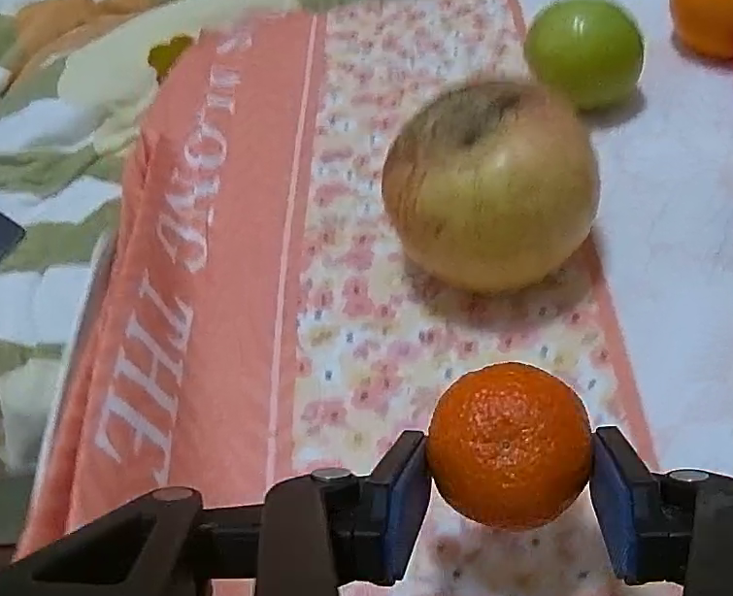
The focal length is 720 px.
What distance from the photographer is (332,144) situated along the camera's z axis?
32.1cm

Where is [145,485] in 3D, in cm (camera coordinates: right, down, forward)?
(-6.6, 5.4, 20.0)

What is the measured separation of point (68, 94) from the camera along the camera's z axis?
721mm

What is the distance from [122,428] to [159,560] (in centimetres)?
12.9

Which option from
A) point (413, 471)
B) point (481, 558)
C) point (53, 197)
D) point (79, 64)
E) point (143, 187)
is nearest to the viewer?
point (413, 471)

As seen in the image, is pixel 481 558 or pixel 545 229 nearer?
pixel 481 558

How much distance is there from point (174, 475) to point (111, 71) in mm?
630

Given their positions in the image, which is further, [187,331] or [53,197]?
[53,197]

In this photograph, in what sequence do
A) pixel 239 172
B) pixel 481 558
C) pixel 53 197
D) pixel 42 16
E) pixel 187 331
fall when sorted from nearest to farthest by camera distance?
pixel 481 558 < pixel 187 331 < pixel 239 172 < pixel 53 197 < pixel 42 16

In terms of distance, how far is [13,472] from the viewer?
57.5 centimetres

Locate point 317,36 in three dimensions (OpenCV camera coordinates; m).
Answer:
(-0.031, -0.143, 0.383)

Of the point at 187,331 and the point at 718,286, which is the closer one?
the point at 718,286

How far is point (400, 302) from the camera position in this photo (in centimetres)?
25.4

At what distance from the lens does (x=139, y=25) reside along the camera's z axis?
0.762 m

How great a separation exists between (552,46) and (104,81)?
1.921 feet

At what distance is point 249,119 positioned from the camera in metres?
0.338

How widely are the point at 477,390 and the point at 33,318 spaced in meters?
0.526

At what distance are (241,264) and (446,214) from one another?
0.331ft

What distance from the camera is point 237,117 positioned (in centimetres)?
33.9

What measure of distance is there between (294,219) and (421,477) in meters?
0.174

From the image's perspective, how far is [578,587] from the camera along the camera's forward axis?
17.7 cm

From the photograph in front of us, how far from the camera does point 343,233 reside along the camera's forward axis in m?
0.282

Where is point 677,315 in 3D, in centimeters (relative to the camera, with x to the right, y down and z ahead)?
(10.3, 0.6, 22.7)
